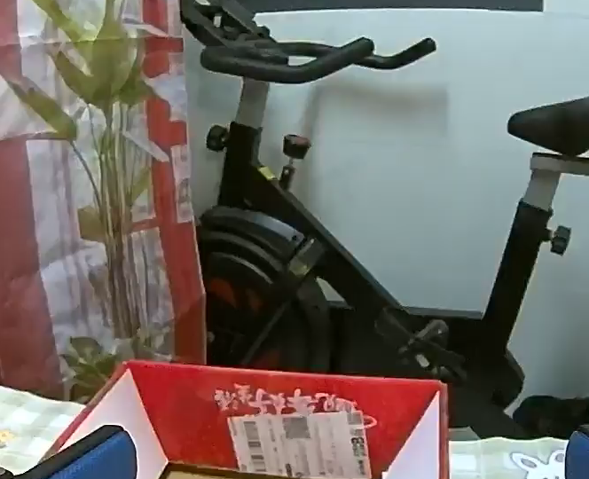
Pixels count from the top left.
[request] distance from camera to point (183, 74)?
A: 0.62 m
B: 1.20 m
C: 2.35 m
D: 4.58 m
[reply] B
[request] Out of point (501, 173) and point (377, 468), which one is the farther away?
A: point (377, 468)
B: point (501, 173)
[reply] B
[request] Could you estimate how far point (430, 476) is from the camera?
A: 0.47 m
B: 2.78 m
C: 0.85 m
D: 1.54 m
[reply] A
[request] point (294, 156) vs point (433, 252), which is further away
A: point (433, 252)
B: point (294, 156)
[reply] A
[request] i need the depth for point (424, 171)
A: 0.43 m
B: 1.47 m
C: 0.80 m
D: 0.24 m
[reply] B
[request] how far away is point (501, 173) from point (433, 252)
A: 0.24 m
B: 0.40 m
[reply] A
